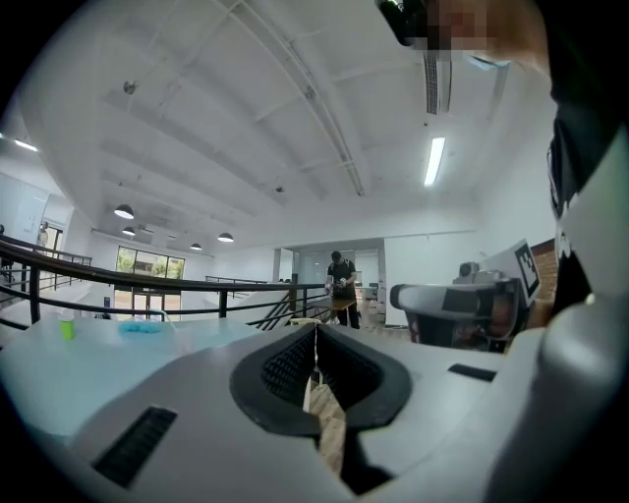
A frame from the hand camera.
What's the depth to the surface at x=400, y=172?
A) 10.1 feet B) 6.3 feet
Answer:
A
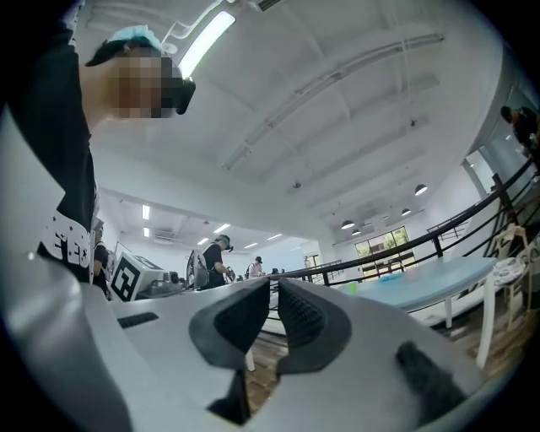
What's the depth to the surface at x=364, y=207?
A) 21.3 feet B) 42.4 feet
Answer:
A
